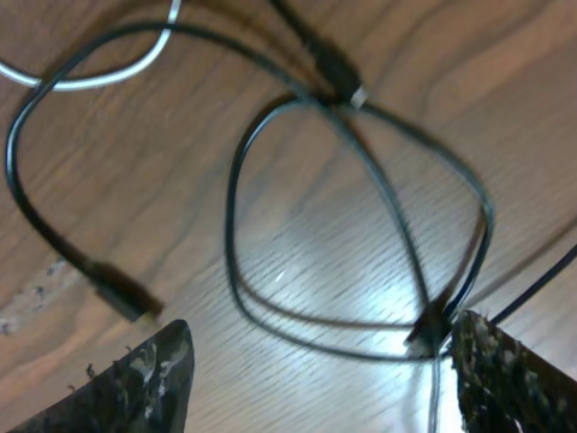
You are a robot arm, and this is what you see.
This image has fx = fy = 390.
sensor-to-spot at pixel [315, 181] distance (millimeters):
196
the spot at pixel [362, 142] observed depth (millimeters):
187
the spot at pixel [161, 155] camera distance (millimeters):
195
